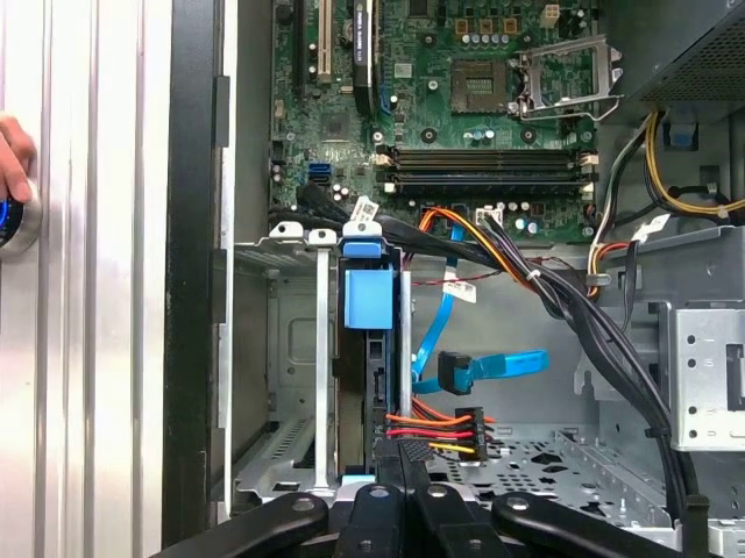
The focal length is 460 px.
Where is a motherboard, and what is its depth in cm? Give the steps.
Location: (397, 93)
Edges: (272, 121), (593, 121)
Apparent size = 593 − 272 = 321 px
Real size ≈ 24.1 cm
Distance = focal length × real size ÷ apparent size = 460 × 24.1 ÷ 321 = 34.5 cm
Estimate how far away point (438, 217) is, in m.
0.32
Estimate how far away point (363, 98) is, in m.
0.30
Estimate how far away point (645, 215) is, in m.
0.35
